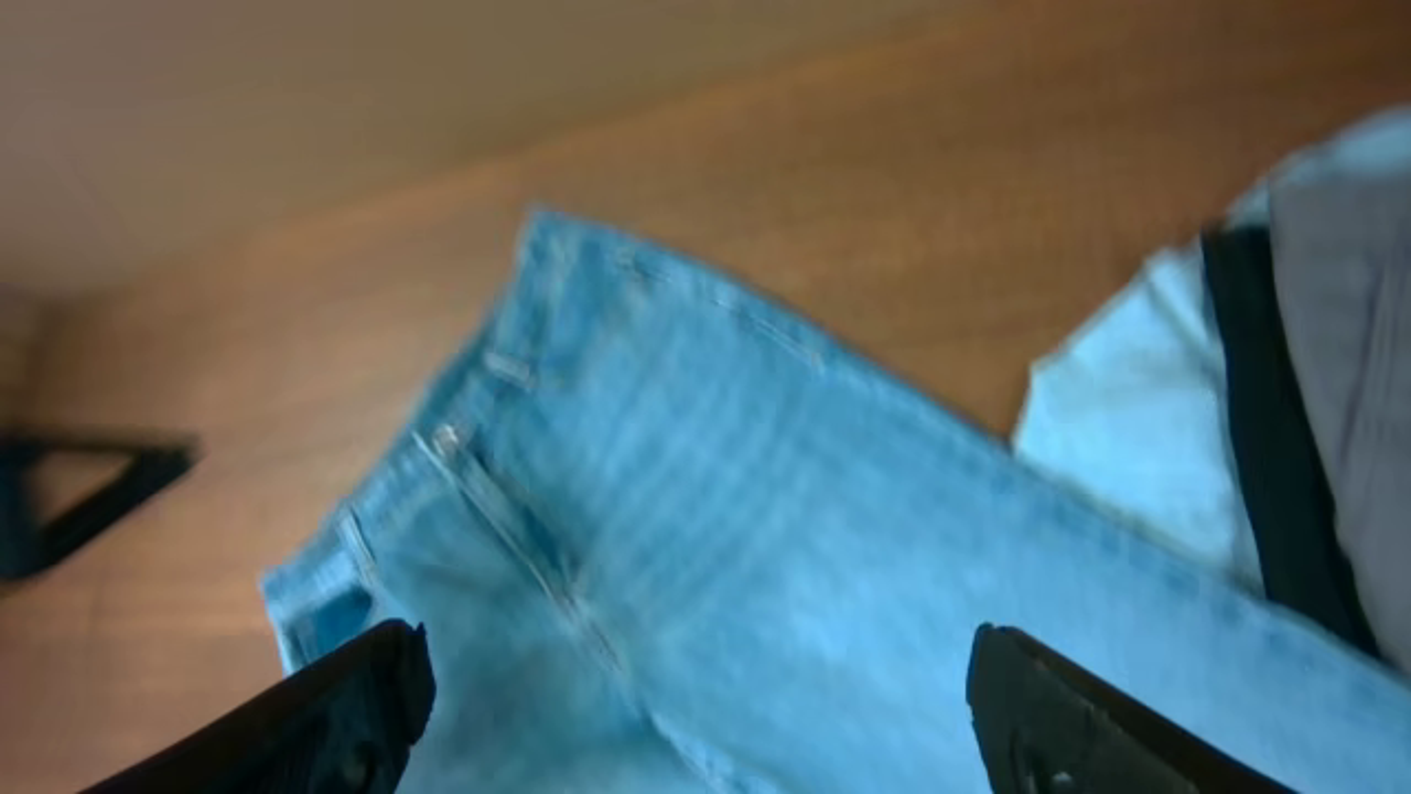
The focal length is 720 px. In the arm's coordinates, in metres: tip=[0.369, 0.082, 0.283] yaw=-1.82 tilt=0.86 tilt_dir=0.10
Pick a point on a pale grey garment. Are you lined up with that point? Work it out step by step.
Pale grey garment: pixel (1339, 228)
Where the gripper would land if it went straight down: (922, 663)
Offset right in the picture ≈ 0.201 m
Offset up in the picture ≈ 0.182 m
Picture right, in the arm's axes = (cos(yaw), sin(yaw)) = (cos(-1.82), sin(-1.82)) = (-0.247, -0.969)
Picture up, in the arm's axes = (-sin(yaw), cos(yaw)) = (0.969, -0.247)
Move = offset right · picture right + offset up · picture up = 0.201 · (-0.247, -0.969) + 0.182 · (0.969, -0.247) = (0.127, -0.240) m
Goal = tip + move = (0.369, 0.082) + (0.127, -0.240) = (0.496, -0.158) m
Distance to move = √(0.127² + (-0.240)²) = 0.272 m
Lined up (within 0.02 m)? 0.272 ≥ 0.02, so no
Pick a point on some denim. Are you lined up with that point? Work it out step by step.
Denim: pixel (697, 539)
Where the gripper would land if it went straight down: (922, 663)
Offset right in the picture ≈ -0.119 m
Offset up in the picture ≈ 0.068 m
Picture right, in the arm's axes = (cos(yaw), sin(yaw)) = (cos(-1.82), sin(-1.82)) = (-0.247, -0.969)
Picture up, in the arm's axes = (-sin(yaw), cos(yaw)) = (0.969, -0.247)
Move = offset right · picture right + offset up · picture up = -0.119 · (-0.247, -0.969) + 0.068 · (0.969, -0.247) = (0.095, 0.099) m
Goal = tip + move = (0.369, 0.082) + (0.095, 0.099) = (0.464, 0.181) m
Distance to move = √(0.095² + 0.099²) = 0.137 m
Lined up (within 0.02 m)? 0.137 ≥ 0.02, so no
